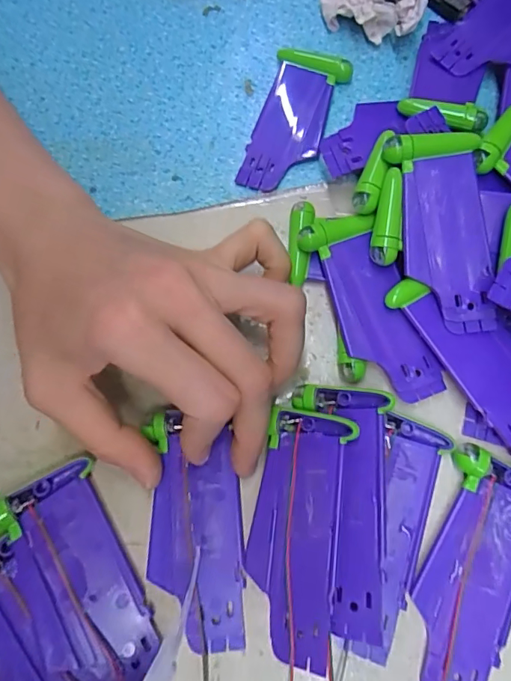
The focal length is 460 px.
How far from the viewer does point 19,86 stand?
260mm

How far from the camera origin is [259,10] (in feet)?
0.85

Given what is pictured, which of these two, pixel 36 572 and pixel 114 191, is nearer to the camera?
pixel 36 572

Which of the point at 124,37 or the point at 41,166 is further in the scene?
the point at 124,37

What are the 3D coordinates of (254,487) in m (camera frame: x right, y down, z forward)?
(0.001, 0.061, 0.210)

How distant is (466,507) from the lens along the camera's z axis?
195 mm

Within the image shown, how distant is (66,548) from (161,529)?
0.04 m

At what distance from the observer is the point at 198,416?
0.17m

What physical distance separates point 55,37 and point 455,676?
1.229ft

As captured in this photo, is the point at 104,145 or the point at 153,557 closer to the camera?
the point at 153,557

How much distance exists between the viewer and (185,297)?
0.17 metres

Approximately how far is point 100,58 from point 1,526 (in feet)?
0.81

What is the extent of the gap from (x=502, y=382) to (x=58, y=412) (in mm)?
184

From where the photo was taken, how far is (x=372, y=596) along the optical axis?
0.604 ft

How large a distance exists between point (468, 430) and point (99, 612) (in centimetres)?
16.8

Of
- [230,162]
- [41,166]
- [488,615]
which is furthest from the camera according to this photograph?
[230,162]

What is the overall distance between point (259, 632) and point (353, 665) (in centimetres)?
3.8

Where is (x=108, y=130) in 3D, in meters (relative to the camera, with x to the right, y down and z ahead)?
(-0.081, -0.119, 0.249)

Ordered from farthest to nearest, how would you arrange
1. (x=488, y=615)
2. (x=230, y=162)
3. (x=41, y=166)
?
(x=230, y=162)
(x=41, y=166)
(x=488, y=615)

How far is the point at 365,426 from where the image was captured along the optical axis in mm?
197

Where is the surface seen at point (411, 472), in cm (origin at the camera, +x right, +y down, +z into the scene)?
(6.8, 5.4, 20.1)

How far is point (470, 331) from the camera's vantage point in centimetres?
19.8

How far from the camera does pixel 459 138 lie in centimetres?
19.2
